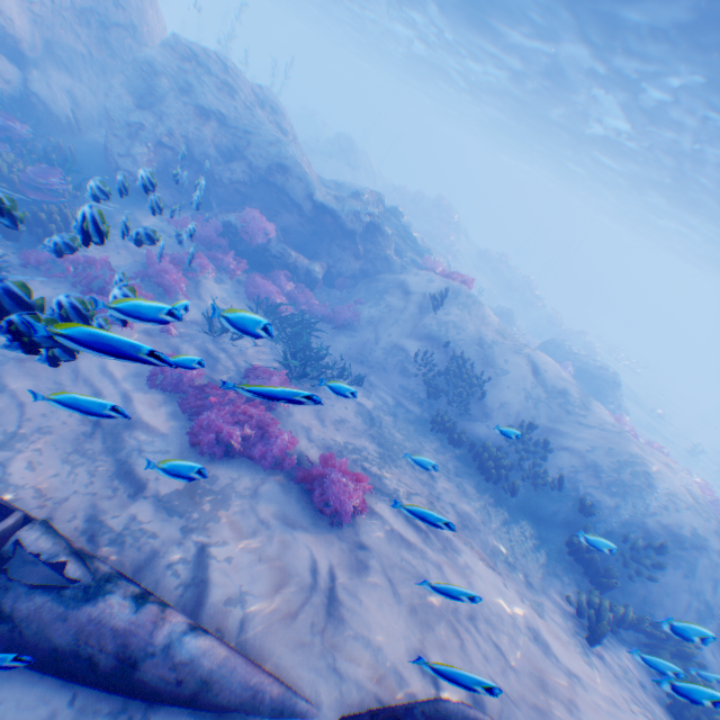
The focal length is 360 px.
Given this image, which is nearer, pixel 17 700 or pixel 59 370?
pixel 17 700

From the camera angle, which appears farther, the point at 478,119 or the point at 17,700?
the point at 478,119

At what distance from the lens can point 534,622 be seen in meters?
6.34

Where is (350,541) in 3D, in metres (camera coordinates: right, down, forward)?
(-0.16, 3.07, 6.09)

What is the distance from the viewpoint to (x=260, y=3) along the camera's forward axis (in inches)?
2442

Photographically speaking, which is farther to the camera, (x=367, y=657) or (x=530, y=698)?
(x=530, y=698)

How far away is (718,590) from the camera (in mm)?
8336

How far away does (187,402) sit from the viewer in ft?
25.8

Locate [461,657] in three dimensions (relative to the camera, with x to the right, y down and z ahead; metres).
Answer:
(1.38, 4.04, 4.89)

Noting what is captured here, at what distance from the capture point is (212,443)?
6871 millimetres

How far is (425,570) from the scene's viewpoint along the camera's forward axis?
6102 mm

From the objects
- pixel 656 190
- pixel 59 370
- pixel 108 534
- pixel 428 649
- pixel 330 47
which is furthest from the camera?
pixel 330 47

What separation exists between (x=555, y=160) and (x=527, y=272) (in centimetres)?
2871

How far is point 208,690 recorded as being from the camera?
3.78m

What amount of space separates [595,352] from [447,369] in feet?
87.7

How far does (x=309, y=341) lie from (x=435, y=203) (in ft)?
90.2

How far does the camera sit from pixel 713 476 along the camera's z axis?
80.4 feet

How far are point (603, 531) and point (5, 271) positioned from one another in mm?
15448

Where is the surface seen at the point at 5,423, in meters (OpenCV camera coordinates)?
(-5.94, 1.06, 6.03)

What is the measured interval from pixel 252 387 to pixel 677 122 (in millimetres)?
22108

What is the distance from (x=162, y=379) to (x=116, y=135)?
980cm

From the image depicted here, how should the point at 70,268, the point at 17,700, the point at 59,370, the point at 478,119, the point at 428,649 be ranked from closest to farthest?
the point at 17,700
the point at 428,649
the point at 59,370
the point at 70,268
the point at 478,119

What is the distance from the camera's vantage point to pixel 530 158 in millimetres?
45406
